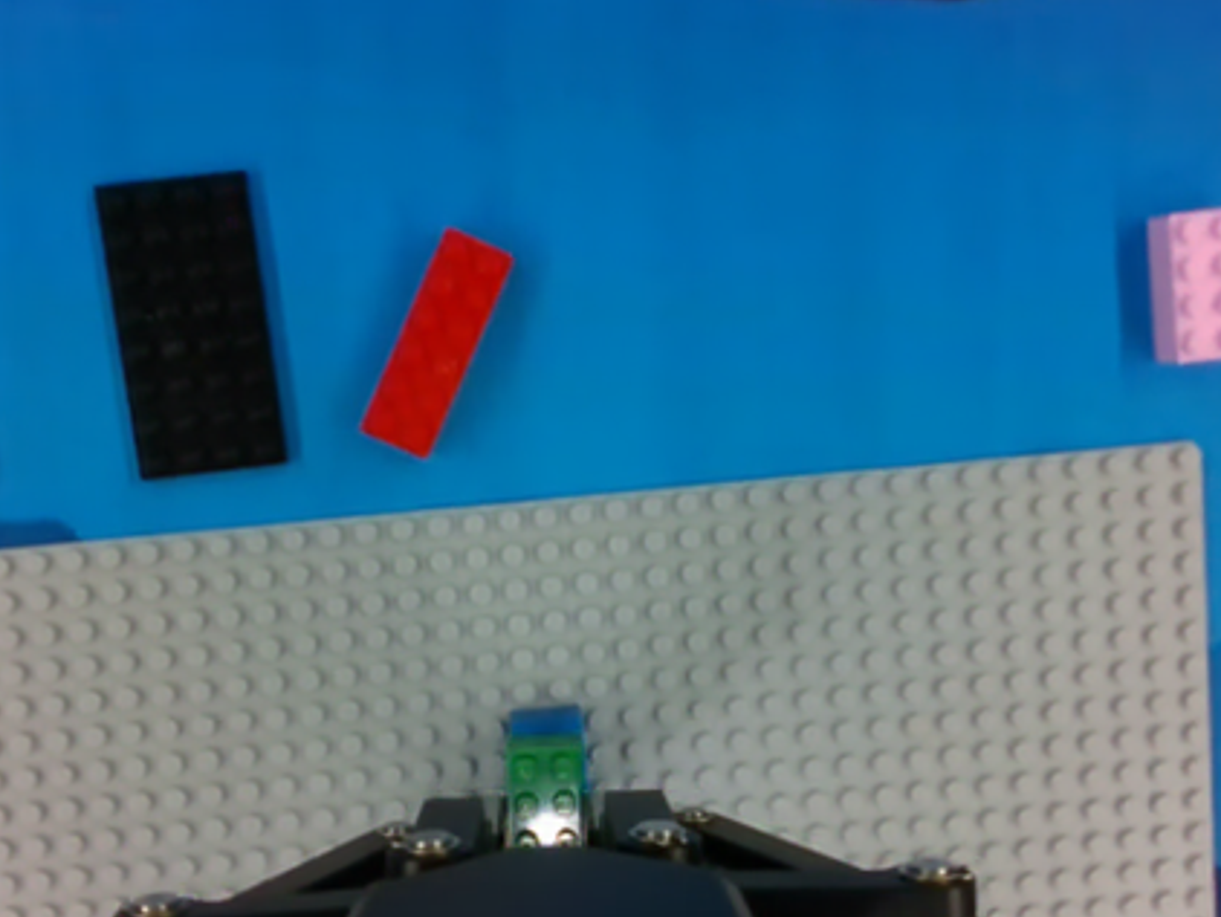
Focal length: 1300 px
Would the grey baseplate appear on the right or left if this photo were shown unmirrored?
Left.
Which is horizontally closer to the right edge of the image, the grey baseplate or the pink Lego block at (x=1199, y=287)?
The pink Lego block.
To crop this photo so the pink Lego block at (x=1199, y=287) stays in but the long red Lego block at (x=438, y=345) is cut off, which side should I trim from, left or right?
Left.
